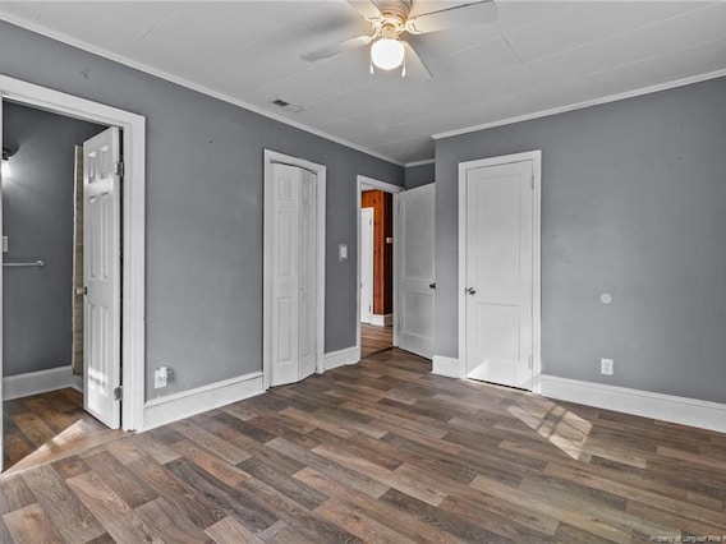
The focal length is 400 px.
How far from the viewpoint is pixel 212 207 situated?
11.2 feet

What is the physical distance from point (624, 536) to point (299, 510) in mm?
1530

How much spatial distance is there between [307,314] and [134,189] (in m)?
2.02

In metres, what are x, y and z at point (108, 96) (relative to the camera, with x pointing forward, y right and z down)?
(2.81, -1.73, -1.20)

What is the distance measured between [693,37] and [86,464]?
180 inches

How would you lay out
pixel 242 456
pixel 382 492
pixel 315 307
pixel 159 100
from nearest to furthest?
pixel 382 492, pixel 242 456, pixel 159 100, pixel 315 307

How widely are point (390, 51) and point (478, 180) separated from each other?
2331 mm

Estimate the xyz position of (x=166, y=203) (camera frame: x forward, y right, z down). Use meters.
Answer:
(3.12, -1.49, -0.52)

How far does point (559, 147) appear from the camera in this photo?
11.8 ft

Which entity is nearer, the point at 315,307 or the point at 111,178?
the point at 111,178

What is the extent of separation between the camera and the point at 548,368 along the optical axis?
11.9 feet

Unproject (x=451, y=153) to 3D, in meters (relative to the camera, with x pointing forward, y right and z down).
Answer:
(4.32, 0.97, -1.28)

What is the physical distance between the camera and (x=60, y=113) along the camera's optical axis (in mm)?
2639

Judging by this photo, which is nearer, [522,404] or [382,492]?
[382,492]

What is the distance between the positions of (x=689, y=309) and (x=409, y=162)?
12.2 ft

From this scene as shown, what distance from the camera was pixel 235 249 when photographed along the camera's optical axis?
358 cm

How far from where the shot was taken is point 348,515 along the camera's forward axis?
6.53 feet

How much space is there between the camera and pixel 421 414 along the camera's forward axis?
10.7 feet

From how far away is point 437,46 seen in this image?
2567 millimetres

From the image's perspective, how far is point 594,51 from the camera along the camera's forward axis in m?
2.59

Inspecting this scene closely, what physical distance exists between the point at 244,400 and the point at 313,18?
2.98 meters

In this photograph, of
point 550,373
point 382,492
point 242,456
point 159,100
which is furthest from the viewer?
point 550,373

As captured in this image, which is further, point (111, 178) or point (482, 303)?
point (482, 303)
